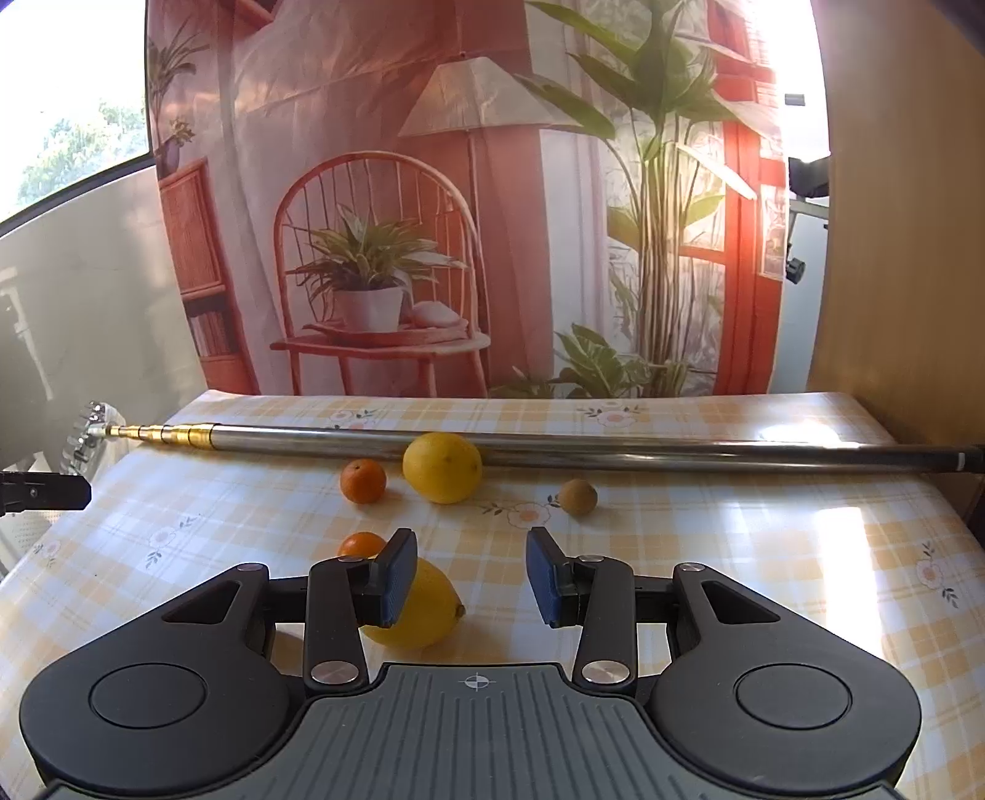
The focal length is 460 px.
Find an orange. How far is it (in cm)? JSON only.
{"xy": [364, 479], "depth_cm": 35.7}
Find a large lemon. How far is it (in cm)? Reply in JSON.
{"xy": [442, 465], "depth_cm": 33.2}
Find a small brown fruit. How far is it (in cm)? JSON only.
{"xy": [576, 495], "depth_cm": 31.9}
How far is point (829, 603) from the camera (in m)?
0.214
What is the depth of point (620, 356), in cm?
73.4
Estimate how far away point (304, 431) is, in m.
0.429
